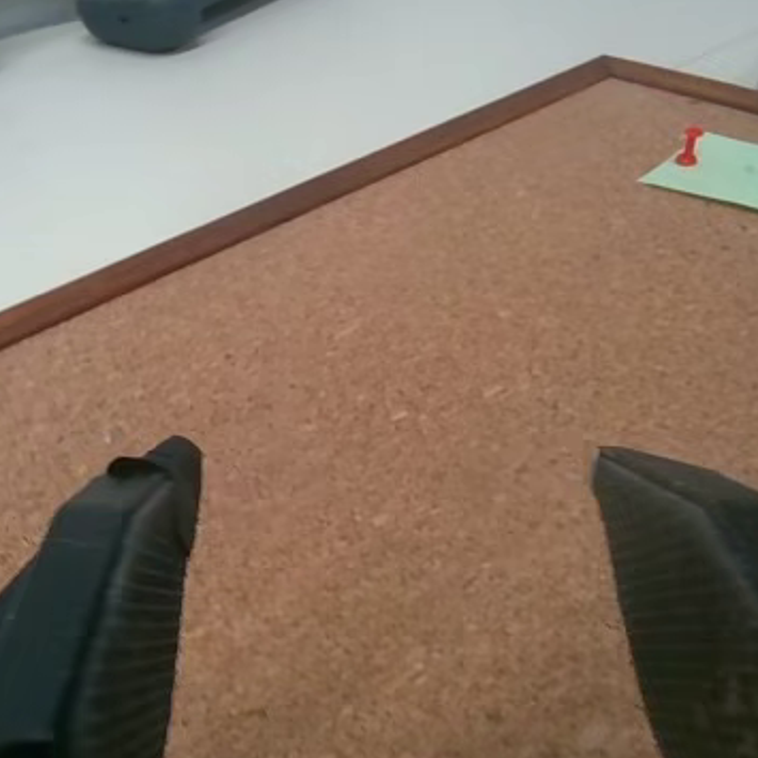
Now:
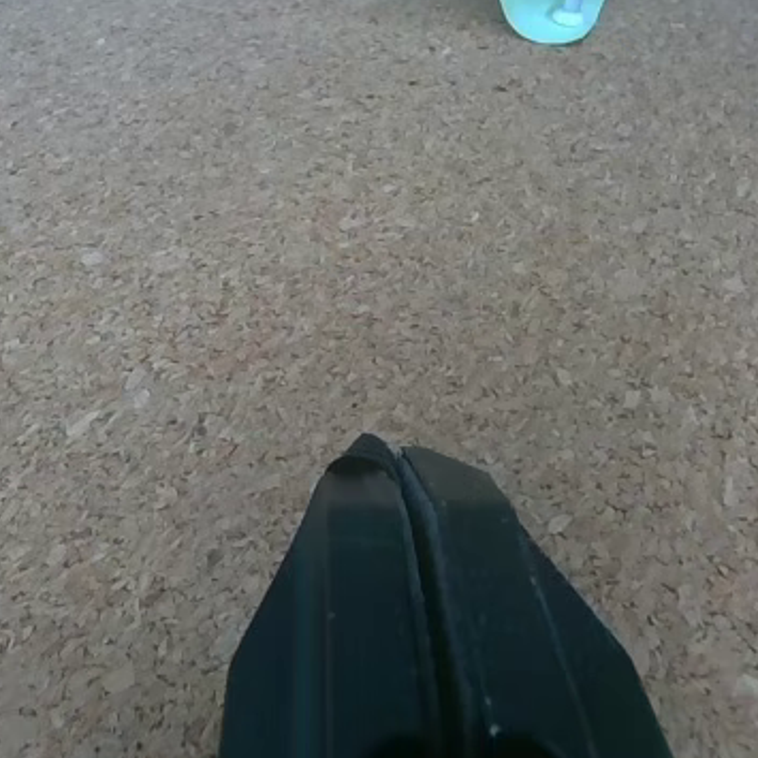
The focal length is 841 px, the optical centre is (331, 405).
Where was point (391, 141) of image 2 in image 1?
[700, 281]
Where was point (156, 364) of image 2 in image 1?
[535, 372]
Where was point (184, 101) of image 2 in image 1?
[570, 237]
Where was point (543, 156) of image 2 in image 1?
out of view
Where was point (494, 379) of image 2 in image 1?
[729, 417]
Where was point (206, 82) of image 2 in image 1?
[585, 227]
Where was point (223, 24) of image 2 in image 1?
[602, 192]
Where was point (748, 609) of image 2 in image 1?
out of view
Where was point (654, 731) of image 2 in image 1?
on the gripper
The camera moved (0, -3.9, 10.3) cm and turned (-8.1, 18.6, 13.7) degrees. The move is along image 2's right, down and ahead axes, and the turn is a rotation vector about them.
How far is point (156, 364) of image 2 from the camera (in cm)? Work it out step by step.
Match in image 1: (535, 372)
Lens distortion: small
Corrected for the turn = (535, 372) rotated by (8.1, -18.6, -13.7) degrees = (233, 239)
Disparity in y = 239 - 364 = -125 px
Pixels from centre = 239 - 405 = -166 px
Depth = (focal length * move down - pixels from centre * move ahead) / disparity = (841 * (-3.9) - (-166) * 10.3) / (-125) = (-3279.9 - (-1709.8)) / (-125) = -1570.1 / (-125) = 12.6 cm
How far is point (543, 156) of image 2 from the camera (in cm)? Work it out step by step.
Match in image 1: out of view, so can't triangulate
Depth by eye ≈ 15.6 cm
